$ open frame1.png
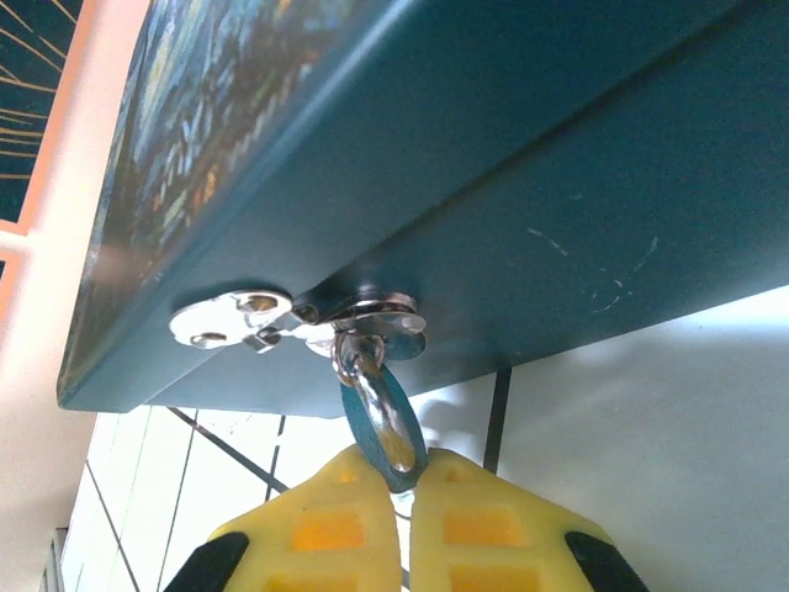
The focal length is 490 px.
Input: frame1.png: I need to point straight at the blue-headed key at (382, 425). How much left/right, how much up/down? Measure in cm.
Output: left by 0.4; up by 2.3
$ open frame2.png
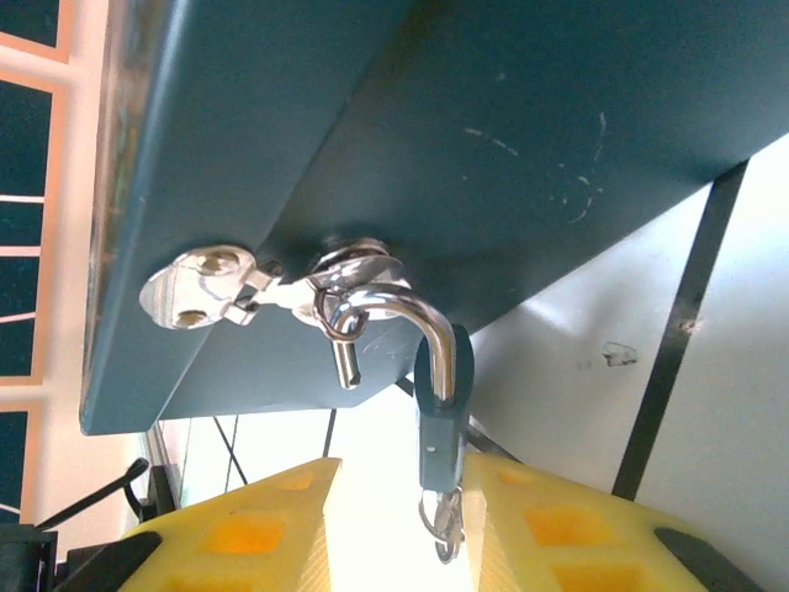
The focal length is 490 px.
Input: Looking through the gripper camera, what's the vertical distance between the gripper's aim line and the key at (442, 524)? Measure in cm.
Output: down by 2.4
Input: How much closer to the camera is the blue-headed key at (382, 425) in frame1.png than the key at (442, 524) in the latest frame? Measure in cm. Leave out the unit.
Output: 4.0
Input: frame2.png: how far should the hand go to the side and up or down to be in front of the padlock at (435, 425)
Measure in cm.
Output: right by 0.5; up by 1.8
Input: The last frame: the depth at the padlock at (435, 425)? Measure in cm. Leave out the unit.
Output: 8.0
